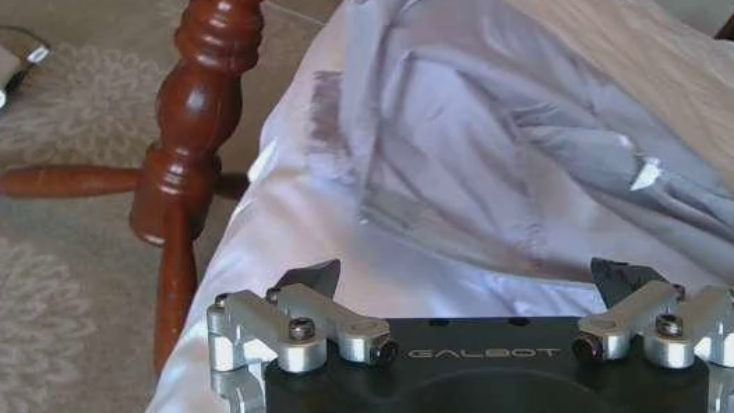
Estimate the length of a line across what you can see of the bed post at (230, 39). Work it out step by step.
Physical span ~ 9.3 cm
Endpoints: (181, 27), (257, 47)
Apparent span = sqrt((257 - 181)**2 + (47 - 27)**2) = 79 px
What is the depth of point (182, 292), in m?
0.762
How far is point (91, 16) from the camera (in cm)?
138.1
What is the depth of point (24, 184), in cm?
84.0
